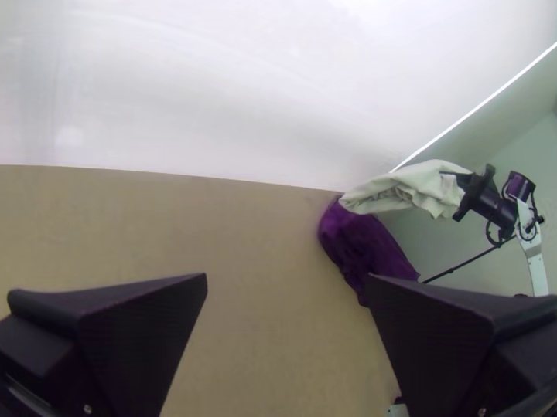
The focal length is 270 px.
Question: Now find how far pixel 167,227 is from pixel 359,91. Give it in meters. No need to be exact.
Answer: about 0.56 meters

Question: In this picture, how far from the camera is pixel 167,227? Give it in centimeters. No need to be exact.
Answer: about 44 centimeters

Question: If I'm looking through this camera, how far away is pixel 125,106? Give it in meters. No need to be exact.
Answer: about 0.43 meters

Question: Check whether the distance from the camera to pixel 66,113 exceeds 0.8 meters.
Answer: no

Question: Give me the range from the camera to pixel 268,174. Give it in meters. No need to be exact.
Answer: about 0.84 meters

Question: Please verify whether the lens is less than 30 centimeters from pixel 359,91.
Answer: no

